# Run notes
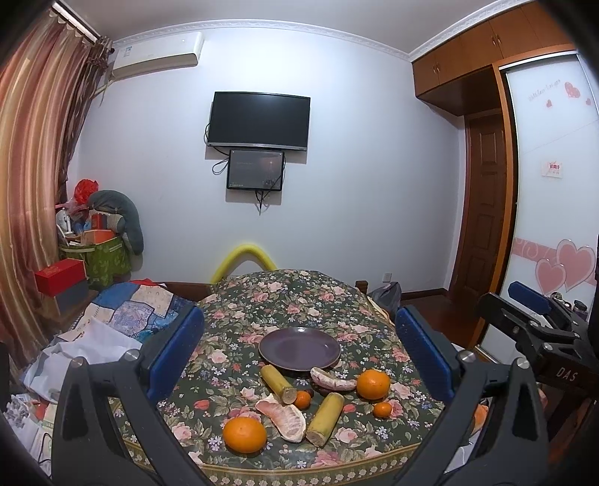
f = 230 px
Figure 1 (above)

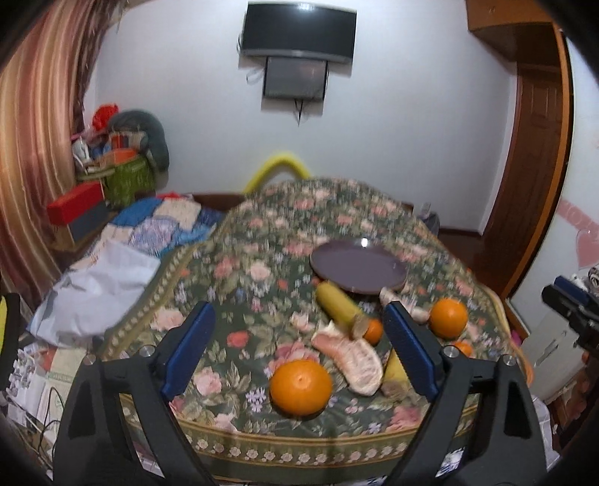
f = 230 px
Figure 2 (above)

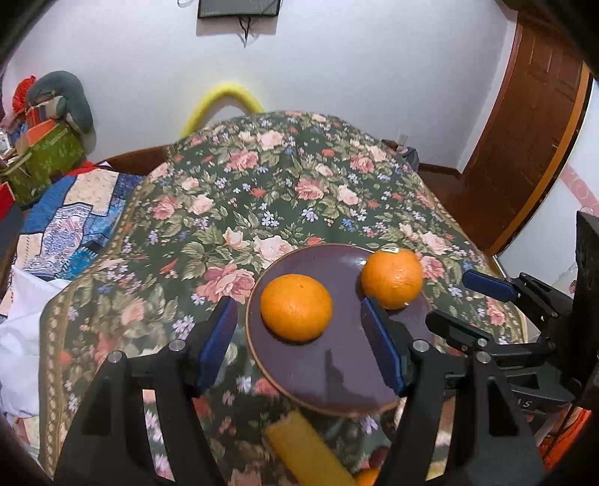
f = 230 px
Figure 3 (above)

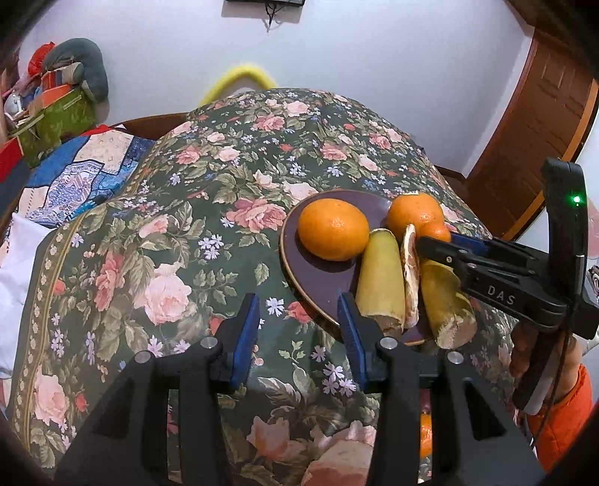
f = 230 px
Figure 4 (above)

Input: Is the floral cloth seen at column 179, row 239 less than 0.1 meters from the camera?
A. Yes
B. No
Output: B. No
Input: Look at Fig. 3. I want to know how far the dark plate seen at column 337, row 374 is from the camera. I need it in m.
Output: 0.2 meters.
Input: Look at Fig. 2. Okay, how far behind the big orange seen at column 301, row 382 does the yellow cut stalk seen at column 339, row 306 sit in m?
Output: 0.1 meters.
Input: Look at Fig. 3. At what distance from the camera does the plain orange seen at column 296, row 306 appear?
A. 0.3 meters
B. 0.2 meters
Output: B. 0.2 meters
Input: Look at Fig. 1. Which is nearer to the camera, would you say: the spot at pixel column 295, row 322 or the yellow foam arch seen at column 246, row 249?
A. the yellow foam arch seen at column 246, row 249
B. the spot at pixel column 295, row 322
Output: B. the spot at pixel column 295, row 322
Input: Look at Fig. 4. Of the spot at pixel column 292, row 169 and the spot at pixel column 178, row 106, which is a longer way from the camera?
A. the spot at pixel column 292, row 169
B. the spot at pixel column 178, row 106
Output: B. the spot at pixel column 178, row 106
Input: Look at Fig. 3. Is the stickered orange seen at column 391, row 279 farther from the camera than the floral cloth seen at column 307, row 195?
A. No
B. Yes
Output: A. No
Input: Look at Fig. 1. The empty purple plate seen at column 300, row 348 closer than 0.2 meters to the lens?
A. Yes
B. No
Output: B. No
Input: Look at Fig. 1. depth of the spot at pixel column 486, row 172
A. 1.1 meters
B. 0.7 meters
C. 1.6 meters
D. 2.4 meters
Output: C. 1.6 meters
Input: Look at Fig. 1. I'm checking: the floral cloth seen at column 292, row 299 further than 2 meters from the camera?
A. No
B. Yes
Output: A. No
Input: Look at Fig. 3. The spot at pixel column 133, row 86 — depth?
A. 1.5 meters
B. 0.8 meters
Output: B. 0.8 meters
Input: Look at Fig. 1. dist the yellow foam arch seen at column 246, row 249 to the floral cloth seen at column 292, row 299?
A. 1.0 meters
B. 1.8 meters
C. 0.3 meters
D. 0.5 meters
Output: A. 1.0 meters
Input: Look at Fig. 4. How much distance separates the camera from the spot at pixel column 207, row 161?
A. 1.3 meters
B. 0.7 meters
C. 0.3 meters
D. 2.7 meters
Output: C. 0.3 meters
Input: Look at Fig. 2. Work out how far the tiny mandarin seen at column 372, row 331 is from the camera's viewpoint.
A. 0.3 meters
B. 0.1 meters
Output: A. 0.3 meters
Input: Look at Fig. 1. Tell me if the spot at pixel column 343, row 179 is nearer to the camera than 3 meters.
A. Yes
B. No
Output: A. Yes
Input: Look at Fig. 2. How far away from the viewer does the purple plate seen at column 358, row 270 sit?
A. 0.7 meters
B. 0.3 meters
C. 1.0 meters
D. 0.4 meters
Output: D. 0.4 meters
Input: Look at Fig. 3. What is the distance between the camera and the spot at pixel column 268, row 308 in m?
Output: 0.2 meters.
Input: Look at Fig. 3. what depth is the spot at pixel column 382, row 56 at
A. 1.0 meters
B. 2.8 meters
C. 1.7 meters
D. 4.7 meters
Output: A. 1.0 meters
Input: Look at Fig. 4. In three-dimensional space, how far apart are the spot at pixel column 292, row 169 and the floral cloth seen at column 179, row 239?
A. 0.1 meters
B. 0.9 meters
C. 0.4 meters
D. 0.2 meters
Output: D. 0.2 meters
